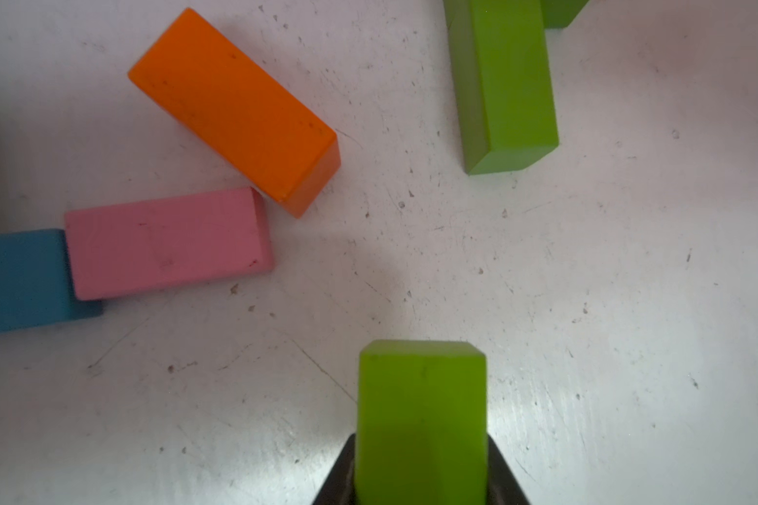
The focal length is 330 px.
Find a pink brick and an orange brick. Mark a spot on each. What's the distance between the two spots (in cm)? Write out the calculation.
Pink brick: at (168, 241), depth: about 11.2 cm
Orange brick: at (234, 109), depth: about 10.5 cm
Difference across the image: about 4.8 cm
Depth difference = 11.2 - 10.5 = 0.7 cm
Straight-line distance = sqrt(difference across the image^2 + depth difference^2) = sqrt(4.8^2 + 0.7^2) = 4.9 cm
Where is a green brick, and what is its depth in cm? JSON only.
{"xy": [421, 385], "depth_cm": 7.8}
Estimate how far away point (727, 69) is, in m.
0.174
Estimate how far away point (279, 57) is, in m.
0.134
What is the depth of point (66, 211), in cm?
12.0
